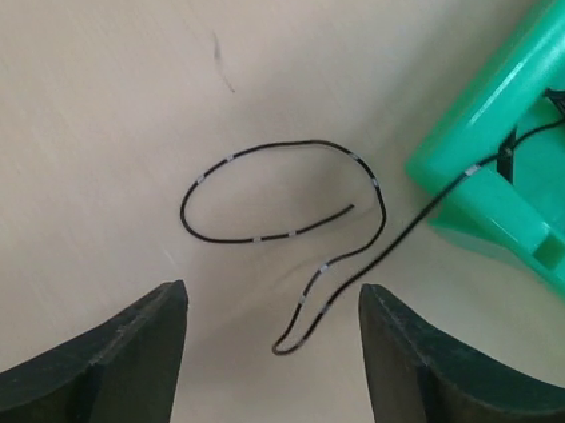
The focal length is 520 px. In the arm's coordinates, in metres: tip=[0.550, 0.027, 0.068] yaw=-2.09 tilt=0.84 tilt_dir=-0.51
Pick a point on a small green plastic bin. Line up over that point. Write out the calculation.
Small green plastic bin: pixel (553, 202)
Where the gripper would land: (277, 273)
Gap right in the image ~ 0.101 m
Gap up in the image ~ 0.027 m
Image right, in the arm's axes = (cos(yaw), sin(yaw)) = (cos(-2.09), sin(-2.09)) = (-0.496, -0.868)
Image up, in the arm's axes = (-sin(yaw), cos(yaw)) = (0.868, -0.496)
Move = gap right * image right + gap up * image up = 0.101 * (-0.496, -0.868) + 0.027 * (0.868, -0.496) = (-0.027, -0.101) m
Goal = tip + move = (0.550, 0.027) + (-0.027, -0.101) = (0.523, -0.074) m
Distance to move = sqrt((-0.027)**2 + (-0.101)**2) = 0.105 m
Lined up before moving (within 0.02 m)? 0.105 >= 0.02, so no
